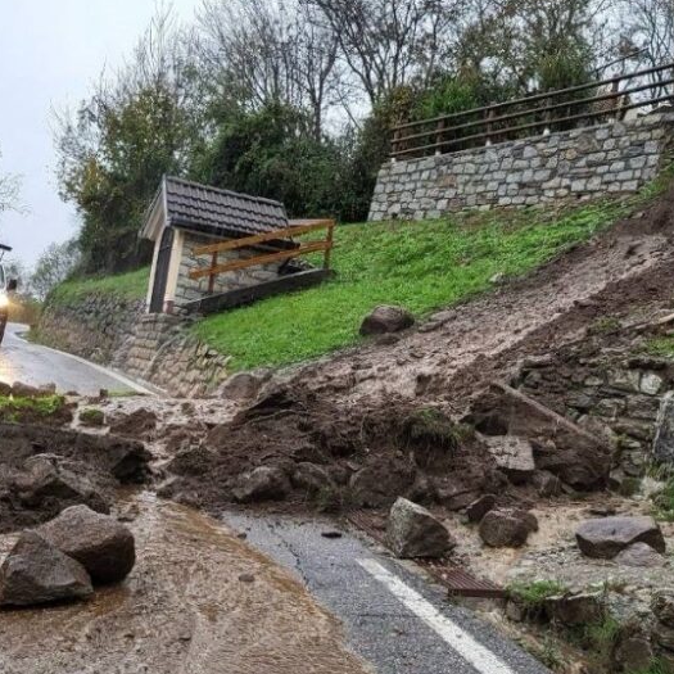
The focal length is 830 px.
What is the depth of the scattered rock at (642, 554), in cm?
585.9
